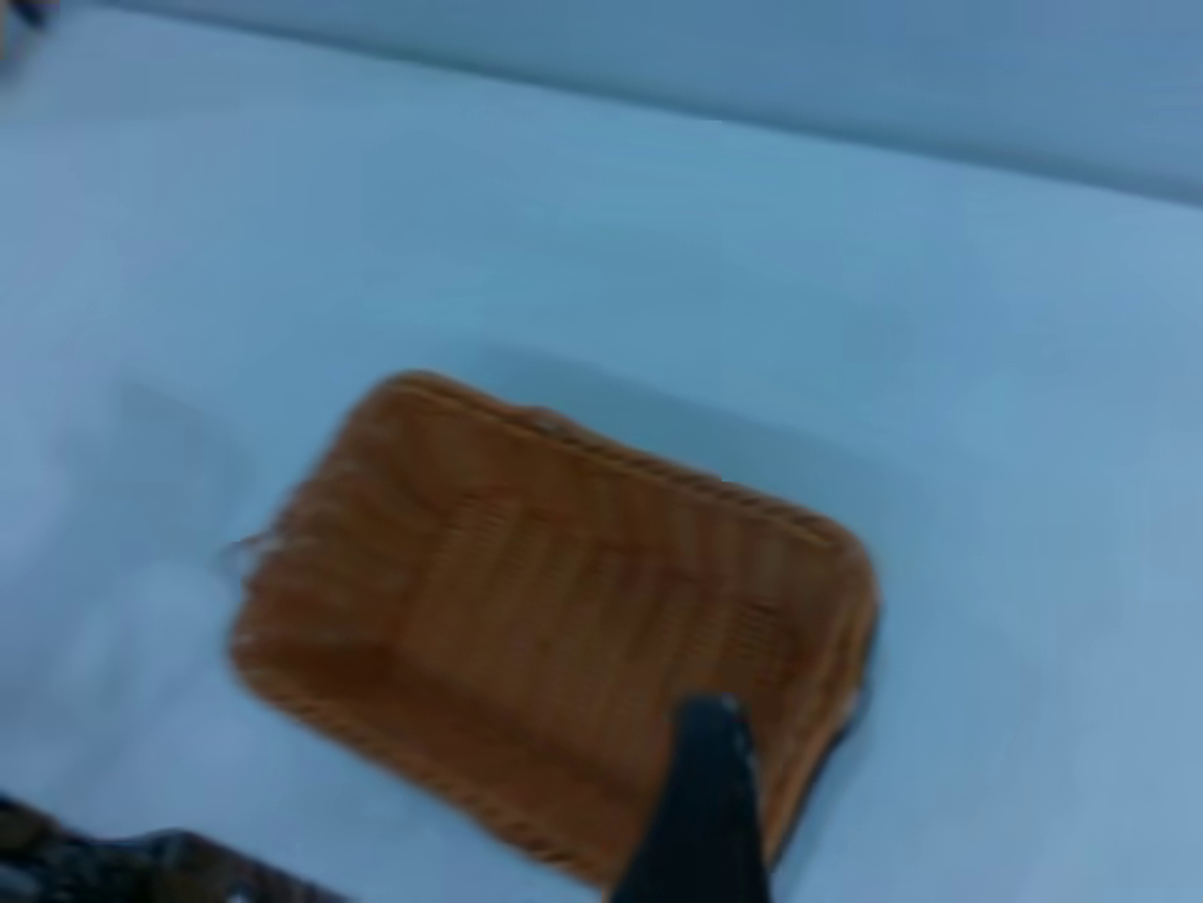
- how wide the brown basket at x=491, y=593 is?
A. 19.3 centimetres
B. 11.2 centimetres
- A
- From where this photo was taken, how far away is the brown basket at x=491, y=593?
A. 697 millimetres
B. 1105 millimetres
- A
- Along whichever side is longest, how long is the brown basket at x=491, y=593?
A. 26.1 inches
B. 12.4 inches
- B
